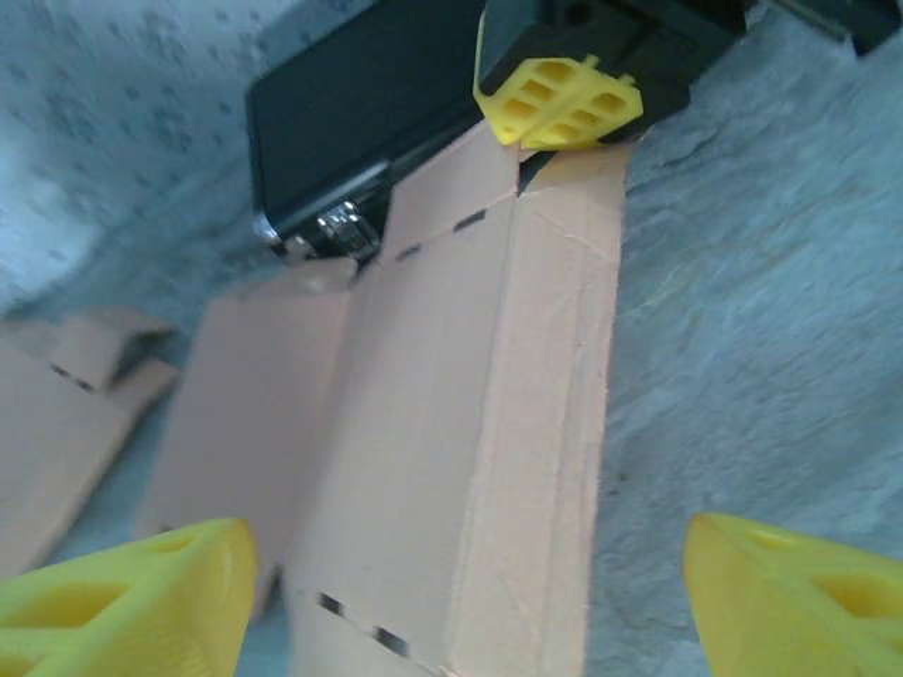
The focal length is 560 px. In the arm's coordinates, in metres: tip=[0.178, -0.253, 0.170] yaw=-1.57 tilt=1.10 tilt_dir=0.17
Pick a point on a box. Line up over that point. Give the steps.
Box: pixel (423, 422)
Going straight down, the gripper lands at: (536, 604)
Error right in the picture ~ -0.034 m
Error up in the picture ~ 0.057 m
Picture right, in the arm's axes = (cos(yaw), sin(yaw)) = (cos(-1.57), sin(-1.57)) = (0.001, -1.000)
Picture up, in the arm's axes = (-sin(yaw), cos(yaw)) = (1.000, 0.001)
Move = error right * picture right + error up * picture up = -0.034 * (0.001, -1.000) + 0.057 * (1.000, 0.001) = (0.057, 0.034) m
Target = tip + move = (0.178, -0.253) + (0.057, 0.034) = (0.235, -0.219) m
Distance to move = sqrt(0.057**2 + 0.034**2) = 0.066 m
Lined up before the move (within 0.02 m)? 0.066 >= 0.02, so no
